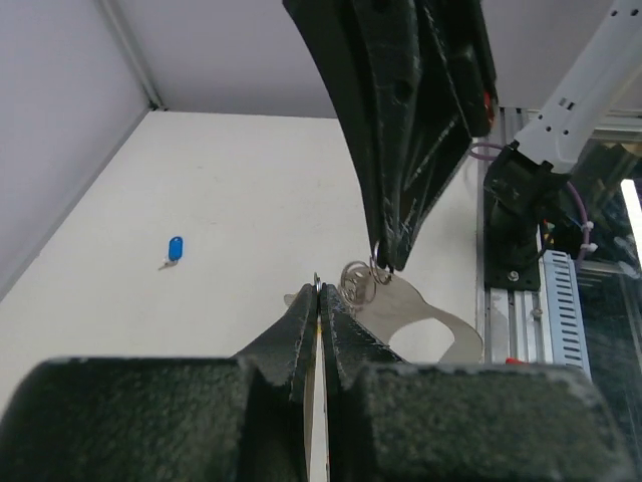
<question>Now find how far pixel <1, 252> is from pixel <20, 250>. [centimetres] Just the number.</question>
<answer>3.0</answer>
<question>Depth of pixel <1, 252> from the viewer? [centimetres] Just the number.</question>
<answer>62.8</answer>
<question>Would pixel <463, 148> be farther from the viewpoint than pixel <593, 269>? True or false?</question>
<answer>False.</answer>
<question>If you measured from the camera, would pixel <447, 439> or pixel <592, 292> be closer?</question>
<answer>pixel <447, 439></answer>
<question>Check whether the distance from the camera to pixel <20, 250> exceeds 51 centimeters. True or false?</question>
<answer>True.</answer>
<question>Range to pixel <466, 18>? [centimetres] Just the number.</question>
<answer>16.2</answer>
